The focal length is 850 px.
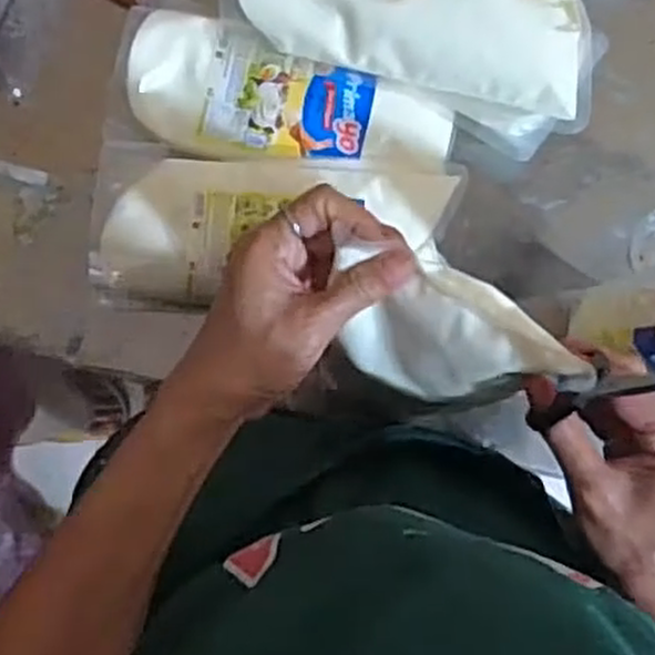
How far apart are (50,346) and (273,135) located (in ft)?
0.744

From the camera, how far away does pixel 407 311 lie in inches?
16.43

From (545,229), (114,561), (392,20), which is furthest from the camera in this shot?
(545,229)

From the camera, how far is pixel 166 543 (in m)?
0.389

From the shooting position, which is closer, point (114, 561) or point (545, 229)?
point (114, 561)

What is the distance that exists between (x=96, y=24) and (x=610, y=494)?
0.521 metres

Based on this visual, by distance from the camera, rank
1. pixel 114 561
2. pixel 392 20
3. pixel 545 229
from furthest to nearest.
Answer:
pixel 545 229 → pixel 392 20 → pixel 114 561

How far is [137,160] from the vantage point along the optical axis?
0.597 meters

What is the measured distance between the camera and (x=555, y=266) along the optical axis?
0.656m

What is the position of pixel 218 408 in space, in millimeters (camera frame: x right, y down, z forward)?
(-49, 35, 391)

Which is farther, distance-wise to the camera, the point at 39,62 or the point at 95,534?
the point at 39,62

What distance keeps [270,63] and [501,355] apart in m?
0.307

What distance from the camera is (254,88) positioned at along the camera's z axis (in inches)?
23.47

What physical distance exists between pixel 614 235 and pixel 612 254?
0.017 meters

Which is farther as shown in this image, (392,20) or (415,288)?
(392,20)

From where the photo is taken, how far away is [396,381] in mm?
467

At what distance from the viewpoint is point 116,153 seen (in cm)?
59.1

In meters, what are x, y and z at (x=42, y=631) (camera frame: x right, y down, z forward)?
(-0.111, 0.117, 0.356)

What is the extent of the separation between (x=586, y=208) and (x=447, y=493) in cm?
33.7

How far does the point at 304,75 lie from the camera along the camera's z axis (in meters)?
0.598

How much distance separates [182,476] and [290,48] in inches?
12.80

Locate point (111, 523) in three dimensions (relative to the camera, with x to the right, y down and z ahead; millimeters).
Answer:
(-91, 81, 375)

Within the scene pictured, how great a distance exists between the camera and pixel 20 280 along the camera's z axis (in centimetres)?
63.0
